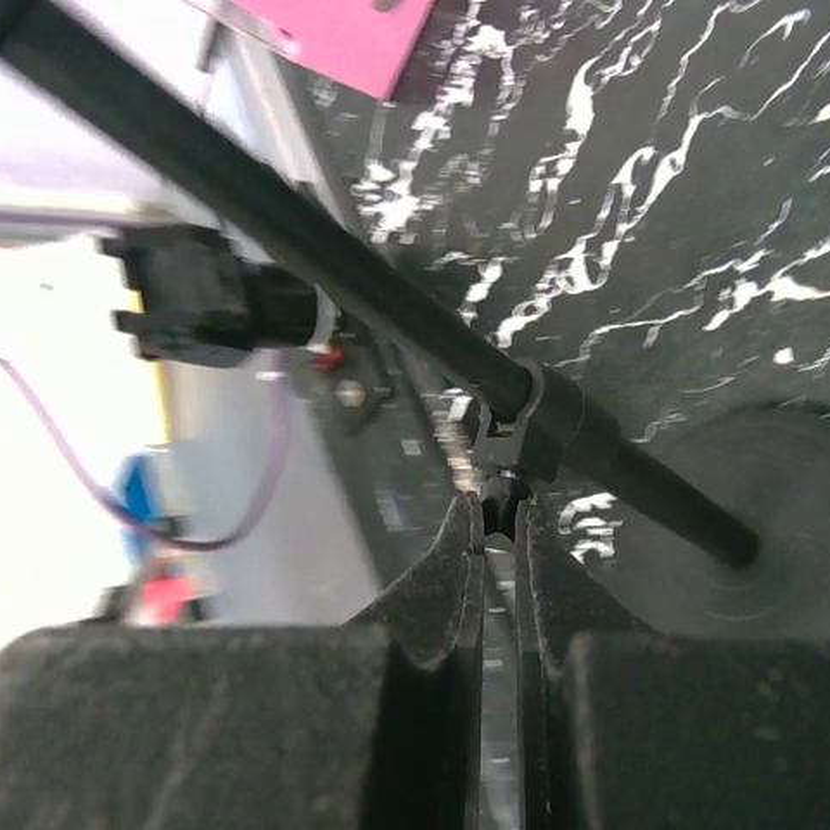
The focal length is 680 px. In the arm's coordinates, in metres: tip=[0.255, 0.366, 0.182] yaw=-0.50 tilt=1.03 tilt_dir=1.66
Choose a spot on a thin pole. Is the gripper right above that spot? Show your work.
Thin pole: at (286, 239)
Going straight down, the gripper lands at: (618, 487)
Offset right in the picture: about -0.002 m
Offset up in the picture: about 0.052 m
Picture right, in the arm's axes = (cos(yaw), sin(yaw)) = (cos(-0.50), sin(-0.50)) = (0.878, -0.479)
Picture up, in the arm's axes = (-sin(yaw), cos(yaw)) = (0.479, 0.878)
Move = offset right * picture right + offset up * picture up = -0.002 * (0.878, -0.479) + 0.052 * (0.479, 0.878) = (0.023, 0.047) m
Target = tip + move = (0.255, 0.366) + (0.023, 0.047) = (0.278, 0.413) m
Distance to move = sqrt(0.023^2 + 0.047^2) = 0.052 m
Lined up (within 0.02 m)? 0.052 >= 0.02, so no
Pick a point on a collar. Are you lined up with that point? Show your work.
Collar: at (536, 424)
Going straight down, the gripper lands at: (618, 487)
Offset right in the picture: about 0.006 m (as if seen from straight overhead; perspective puts the point's pixel left of the landing spot)
Offset up in the picture: about 0.019 m
Picture right, in the arm's axes = (cos(yaw), sin(yaw)) = (cos(-0.50), sin(-0.50)) = (0.878, -0.479)
Picture up, in the arm's axes = (-sin(yaw), cos(yaw)) = (0.479, 0.878)
Move = offset right * picture right + offset up * picture up = 0.006 * (0.878, -0.479) + 0.019 * (0.479, 0.878) = (0.014, 0.014) m
Target = tip + move = (0.255, 0.366) + (0.014, 0.014) = (0.269, 0.380) m
Distance to move = sqrt(0.014^2 + 0.014^2) = 0.01980 m
Lined up (within 0.02 m)? 0.01980 < 0.02, so yes
